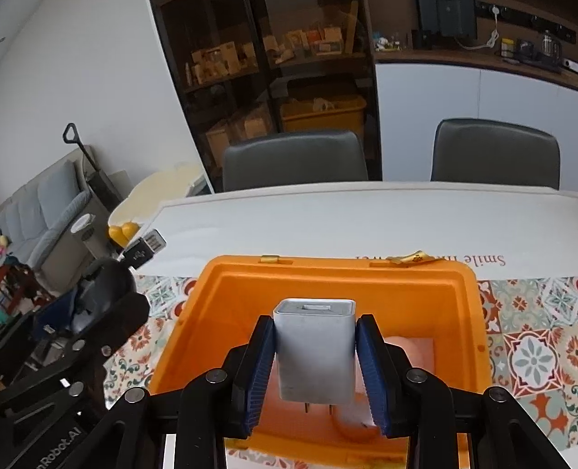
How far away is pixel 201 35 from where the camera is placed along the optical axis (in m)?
1.109

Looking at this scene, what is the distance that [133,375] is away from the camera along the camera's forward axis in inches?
15.15

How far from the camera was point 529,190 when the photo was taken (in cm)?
49.6

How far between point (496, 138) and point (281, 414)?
72.6 cm

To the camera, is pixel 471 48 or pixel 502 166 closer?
pixel 502 166

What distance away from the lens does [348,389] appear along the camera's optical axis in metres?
0.107

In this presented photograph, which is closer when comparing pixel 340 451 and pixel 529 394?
pixel 340 451

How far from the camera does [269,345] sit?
0.342 feet

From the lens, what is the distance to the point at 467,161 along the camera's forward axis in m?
0.563

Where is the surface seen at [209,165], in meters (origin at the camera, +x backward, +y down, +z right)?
(-1.377, -0.354, -0.411)

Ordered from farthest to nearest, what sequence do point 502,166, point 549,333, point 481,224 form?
1. point 502,166
2. point 481,224
3. point 549,333

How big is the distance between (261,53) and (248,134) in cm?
42.9

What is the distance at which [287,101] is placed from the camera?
1.310 metres

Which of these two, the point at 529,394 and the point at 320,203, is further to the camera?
the point at 320,203

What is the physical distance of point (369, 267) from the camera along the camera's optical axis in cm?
26.7

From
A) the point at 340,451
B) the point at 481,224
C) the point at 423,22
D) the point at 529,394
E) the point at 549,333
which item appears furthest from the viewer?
the point at 423,22

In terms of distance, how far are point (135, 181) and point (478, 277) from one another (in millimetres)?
2171

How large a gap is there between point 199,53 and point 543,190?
1.470 m

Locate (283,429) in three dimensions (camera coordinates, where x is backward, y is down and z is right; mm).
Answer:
(-276, 231, -12)

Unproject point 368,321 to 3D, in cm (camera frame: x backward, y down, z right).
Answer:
(-10.5, 3.5, 3.2)

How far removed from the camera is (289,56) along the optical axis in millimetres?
1001

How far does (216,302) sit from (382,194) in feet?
1.445

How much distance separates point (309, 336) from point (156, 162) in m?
1.965
